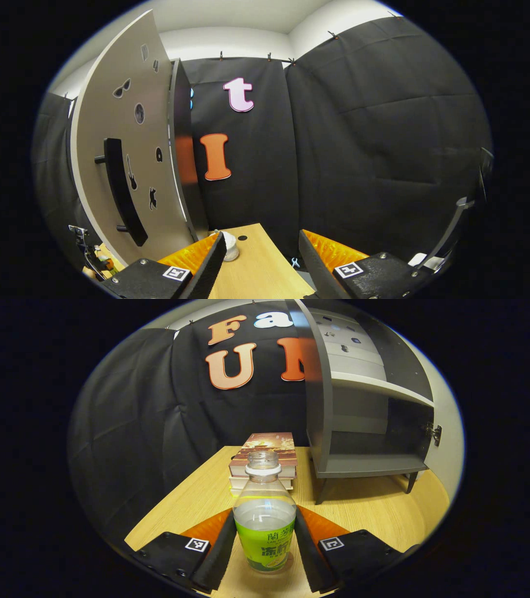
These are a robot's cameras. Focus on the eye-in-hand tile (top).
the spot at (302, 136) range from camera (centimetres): 92.3
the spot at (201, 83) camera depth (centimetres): 79.8
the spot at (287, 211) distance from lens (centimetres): 92.4
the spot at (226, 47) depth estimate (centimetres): 89.7
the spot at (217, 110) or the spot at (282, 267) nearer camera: spot at (282, 267)
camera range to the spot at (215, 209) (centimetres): 81.1
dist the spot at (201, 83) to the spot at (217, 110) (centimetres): 23.2
